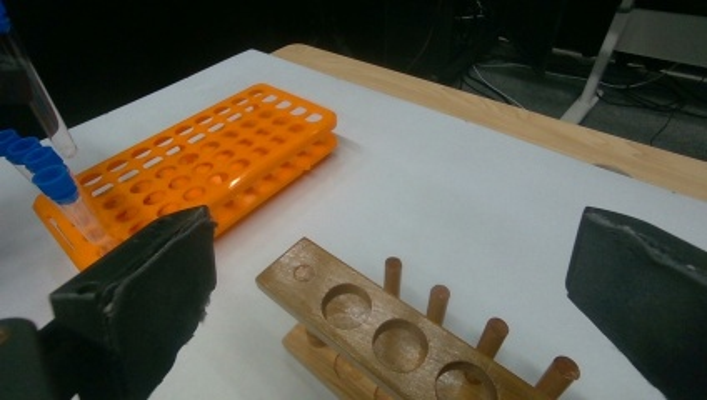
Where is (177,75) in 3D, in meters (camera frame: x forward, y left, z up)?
(1.175, 0.571, 0.403)

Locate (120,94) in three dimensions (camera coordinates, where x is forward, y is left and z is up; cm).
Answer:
(102.9, 66.3, 30.1)

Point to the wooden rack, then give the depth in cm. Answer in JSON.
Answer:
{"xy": [392, 332], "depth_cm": 16.2}

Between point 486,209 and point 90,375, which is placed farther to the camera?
point 486,209

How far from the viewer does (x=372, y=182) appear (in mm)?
353

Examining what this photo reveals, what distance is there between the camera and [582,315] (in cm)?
24.3

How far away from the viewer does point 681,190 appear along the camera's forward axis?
34.4 cm

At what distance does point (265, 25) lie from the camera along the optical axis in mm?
1430

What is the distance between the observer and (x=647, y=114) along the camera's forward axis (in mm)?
1486

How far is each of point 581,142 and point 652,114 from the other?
148.0cm

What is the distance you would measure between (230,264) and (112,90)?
987mm

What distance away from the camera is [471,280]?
0.27m

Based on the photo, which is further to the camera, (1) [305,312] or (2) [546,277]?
(2) [546,277]

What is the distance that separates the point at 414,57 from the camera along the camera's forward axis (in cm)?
154.1

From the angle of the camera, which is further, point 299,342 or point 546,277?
point 546,277

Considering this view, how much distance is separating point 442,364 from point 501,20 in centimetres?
216.6

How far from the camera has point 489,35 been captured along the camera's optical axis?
190.1cm

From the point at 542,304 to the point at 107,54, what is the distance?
1.18 m
